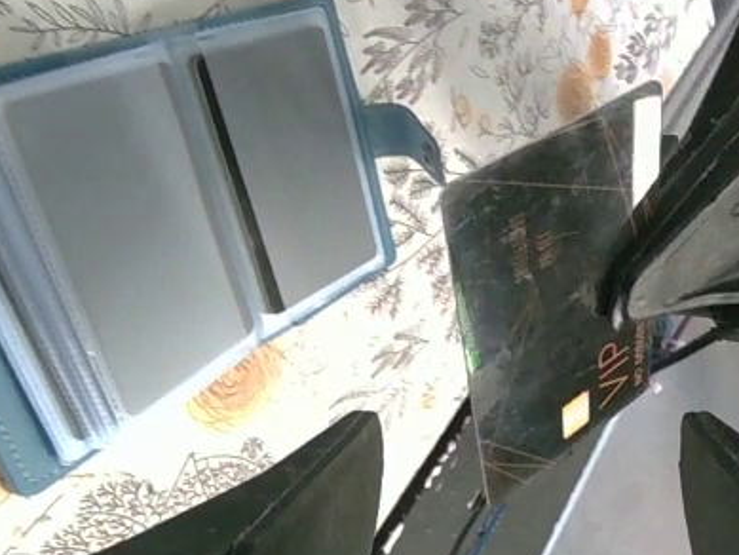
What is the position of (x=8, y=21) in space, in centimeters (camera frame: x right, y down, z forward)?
(-8.8, -6.4, 23.0)

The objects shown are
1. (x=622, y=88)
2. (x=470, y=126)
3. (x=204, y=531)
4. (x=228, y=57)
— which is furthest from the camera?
(x=622, y=88)

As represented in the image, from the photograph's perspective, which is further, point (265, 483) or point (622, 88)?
point (622, 88)

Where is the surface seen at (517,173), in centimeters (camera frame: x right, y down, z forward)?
(2.6, -1.8, 14.2)

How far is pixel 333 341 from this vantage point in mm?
324

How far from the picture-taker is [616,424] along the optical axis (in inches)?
20.44

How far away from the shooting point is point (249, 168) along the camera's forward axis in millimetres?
275

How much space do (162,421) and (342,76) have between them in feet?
0.43

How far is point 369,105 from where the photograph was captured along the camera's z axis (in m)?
0.32

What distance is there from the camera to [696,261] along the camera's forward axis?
0.568 feet

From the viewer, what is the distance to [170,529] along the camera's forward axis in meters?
0.10

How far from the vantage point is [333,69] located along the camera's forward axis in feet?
0.98

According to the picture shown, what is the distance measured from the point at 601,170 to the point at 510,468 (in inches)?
2.63

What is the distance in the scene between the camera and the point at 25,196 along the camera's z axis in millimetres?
215

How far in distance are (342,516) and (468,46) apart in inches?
11.49

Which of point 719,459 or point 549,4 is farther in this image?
point 549,4

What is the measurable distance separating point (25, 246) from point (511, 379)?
4.96 inches

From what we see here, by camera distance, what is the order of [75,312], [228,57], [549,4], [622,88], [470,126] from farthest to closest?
[622,88] → [549,4] → [470,126] → [228,57] → [75,312]

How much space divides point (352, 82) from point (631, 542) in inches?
16.00

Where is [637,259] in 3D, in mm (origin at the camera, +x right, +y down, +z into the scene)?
(56, -4, 165)

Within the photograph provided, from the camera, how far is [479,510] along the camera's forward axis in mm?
407

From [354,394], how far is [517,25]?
0.654 ft

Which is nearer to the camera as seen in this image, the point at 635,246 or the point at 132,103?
the point at 635,246
